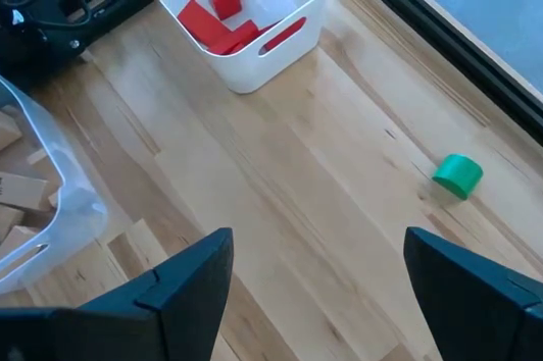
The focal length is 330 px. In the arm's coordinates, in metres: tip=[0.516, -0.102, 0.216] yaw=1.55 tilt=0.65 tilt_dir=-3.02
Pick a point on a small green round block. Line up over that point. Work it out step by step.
Small green round block: at (457, 174)
Going straight down, the gripper lands at: (326, 266)
Offset right in the picture ≈ 0.126 m
Offset up in the picture ≈ 0.085 m
Picture right, in the arm's axes = (cos(yaw), sin(yaw)) = (cos(1.55), sin(1.55)) = (0.021, 1.000)
Picture up, in the arm's axes = (-sin(yaw), cos(yaw)) = (-1.000, 0.021)
Move = offset right × picture right + offset up × picture up = 0.126 × (0.021, 1.000) + 0.085 × (-1.000, 0.021) = (-0.082, 0.128) m
Target = tip + move = (0.516, -0.102) + (-0.082, 0.128) = (0.434, 0.026) m
Length of the move = √((-0.082)² + 0.128²) = 0.152 m
Already lined up (within 0.02 m)? 0.152 ≥ 0.02, so no
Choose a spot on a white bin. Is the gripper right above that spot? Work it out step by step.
White bin: at (285, 41)
Going straight down, the gripper lands at: (326, 266)
Offset right in the picture ≈ -0.036 m
Offset up in the picture ≈ 0.214 m
Picture right, in the arm's axes = (cos(yaw), sin(yaw)) = (cos(1.55), sin(1.55)) = (0.021, 1.000)
Picture up, in the arm's axes = (-sin(yaw), cos(yaw)) = (-1.000, 0.021)
Move = offset right × picture right + offset up × picture up = -0.036 × (0.021, 1.000) + 0.214 × (-1.000, 0.021) = (-0.215, -0.032) m
Target = tip + move = (0.516, -0.102) + (-0.215, -0.032) = (0.301, -0.134) m
Length of the move = √((-0.215)² + (-0.032)²) = 0.217 m
Lined up (within 0.02 m)? 0.217 ≥ 0.02, so no
